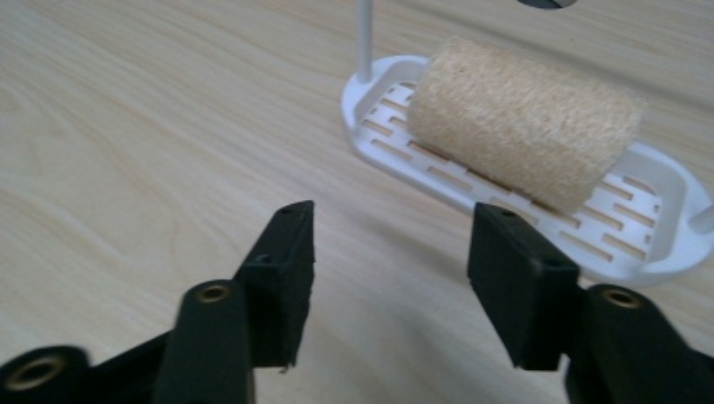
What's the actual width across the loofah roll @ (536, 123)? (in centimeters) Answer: ~4.7 cm
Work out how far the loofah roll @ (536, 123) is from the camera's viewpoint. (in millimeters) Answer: ~130 mm
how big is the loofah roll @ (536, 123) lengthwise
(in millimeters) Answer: ~75 mm
